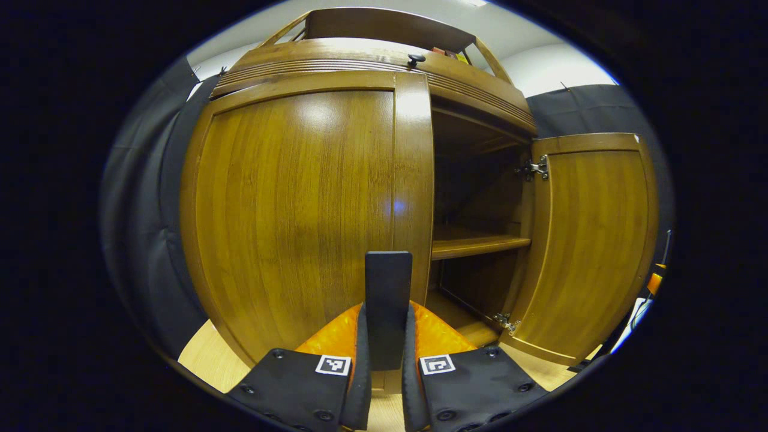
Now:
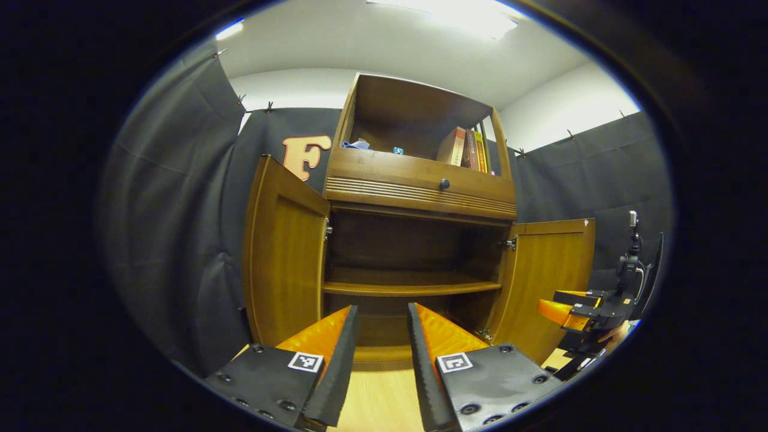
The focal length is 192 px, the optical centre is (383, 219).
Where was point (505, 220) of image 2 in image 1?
[522, 131]
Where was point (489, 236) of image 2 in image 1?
[497, 165]
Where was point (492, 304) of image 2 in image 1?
[514, 272]
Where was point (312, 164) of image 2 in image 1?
hidden
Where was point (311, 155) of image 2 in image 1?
hidden
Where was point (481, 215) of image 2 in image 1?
[489, 112]
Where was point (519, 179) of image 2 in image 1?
hidden
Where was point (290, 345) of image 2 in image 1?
on the gripper
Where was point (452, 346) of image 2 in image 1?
on the gripper
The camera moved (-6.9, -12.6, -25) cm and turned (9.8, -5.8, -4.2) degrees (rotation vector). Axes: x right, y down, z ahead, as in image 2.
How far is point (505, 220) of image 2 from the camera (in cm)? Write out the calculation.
Same point in image 1: (522, 131)
Lens distortion: too large to triangulate
Depth ≈ 51.1 cm
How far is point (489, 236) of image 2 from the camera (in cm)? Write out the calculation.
Same point in image 1: (497, 165)
Lens distortion: too large to triangulate
Depth ≈ 63.7 cm
